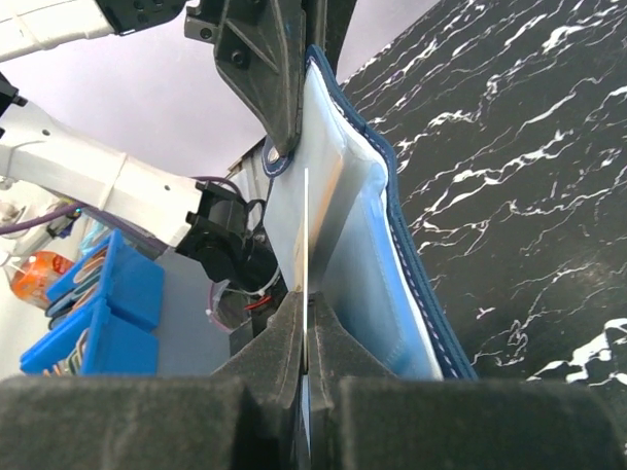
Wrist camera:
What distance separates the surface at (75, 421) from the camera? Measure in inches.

Its depth is about 1.2 inches.

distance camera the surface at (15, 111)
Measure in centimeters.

It's 40.7 centimeters away.

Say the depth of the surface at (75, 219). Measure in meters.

About 1.293 meters from the camera.

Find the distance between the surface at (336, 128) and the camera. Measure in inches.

The surface at (336, 128) sits about 5.9 inches away.

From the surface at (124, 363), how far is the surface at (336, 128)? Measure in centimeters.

Around 56.1 centimeters.

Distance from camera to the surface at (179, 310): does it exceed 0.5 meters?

yes

